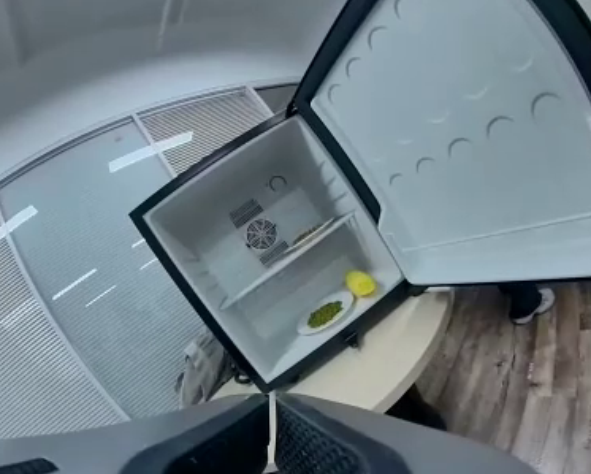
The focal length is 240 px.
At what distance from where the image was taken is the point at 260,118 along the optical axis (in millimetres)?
2154

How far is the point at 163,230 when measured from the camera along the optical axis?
453 millimetres

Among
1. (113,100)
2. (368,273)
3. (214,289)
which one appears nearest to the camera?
(214,289)

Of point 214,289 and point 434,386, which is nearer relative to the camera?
point 214,289

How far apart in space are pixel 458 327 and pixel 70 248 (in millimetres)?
2350

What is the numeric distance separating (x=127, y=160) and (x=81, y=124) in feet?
1.63

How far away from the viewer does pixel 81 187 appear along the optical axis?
1.21 m

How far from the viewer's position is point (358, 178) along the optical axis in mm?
441

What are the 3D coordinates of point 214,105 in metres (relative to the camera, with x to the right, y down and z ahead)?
(-0.673, -1.167, 1.943)

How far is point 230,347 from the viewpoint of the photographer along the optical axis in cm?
41.9

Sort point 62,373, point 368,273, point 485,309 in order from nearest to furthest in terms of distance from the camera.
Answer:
point 368,273, point 62,373, point 485,309

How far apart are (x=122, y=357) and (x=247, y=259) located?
3.583ft

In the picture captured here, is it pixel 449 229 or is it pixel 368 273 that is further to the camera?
pixel 368 273

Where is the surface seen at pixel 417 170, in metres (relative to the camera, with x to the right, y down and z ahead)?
(0.184, -0.104, 0.350)

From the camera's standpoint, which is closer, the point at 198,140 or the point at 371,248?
the point at 371,248

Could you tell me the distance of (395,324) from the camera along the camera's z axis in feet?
1.48

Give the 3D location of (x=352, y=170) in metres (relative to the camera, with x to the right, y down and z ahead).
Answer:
(0.106, -0.124, 0.445)

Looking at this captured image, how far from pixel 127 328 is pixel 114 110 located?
5.257ft

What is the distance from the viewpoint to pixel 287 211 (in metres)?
0.68

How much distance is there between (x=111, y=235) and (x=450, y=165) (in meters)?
1.61

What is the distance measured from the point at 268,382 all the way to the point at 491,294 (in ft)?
5.04

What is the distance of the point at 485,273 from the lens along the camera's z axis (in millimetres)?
290

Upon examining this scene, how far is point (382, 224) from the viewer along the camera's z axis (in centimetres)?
40.9
